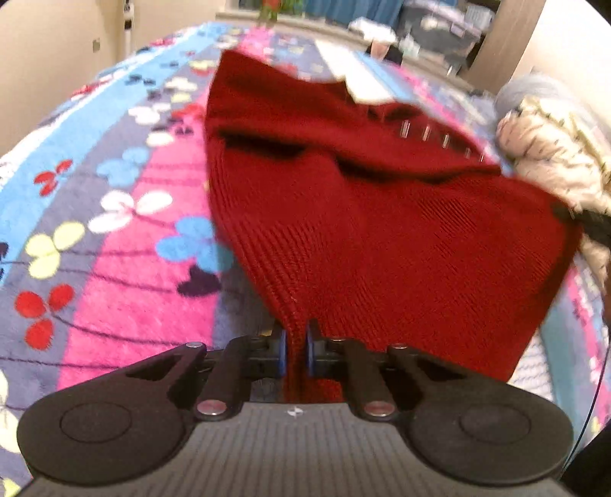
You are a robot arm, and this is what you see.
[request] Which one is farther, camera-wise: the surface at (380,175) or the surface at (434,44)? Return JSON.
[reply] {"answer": "surface at (434,44)"}
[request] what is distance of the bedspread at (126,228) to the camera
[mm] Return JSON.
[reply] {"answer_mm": 237}
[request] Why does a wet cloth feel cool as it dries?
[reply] Evaporating water carries heat away from the cloth.
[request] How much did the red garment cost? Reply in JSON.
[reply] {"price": null, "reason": "The price can't be told from the photo."}
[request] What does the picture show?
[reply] A gripper is holding part of a dark red garment spread over a bed with a colorful floral striped cover.
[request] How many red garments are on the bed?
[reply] Just one
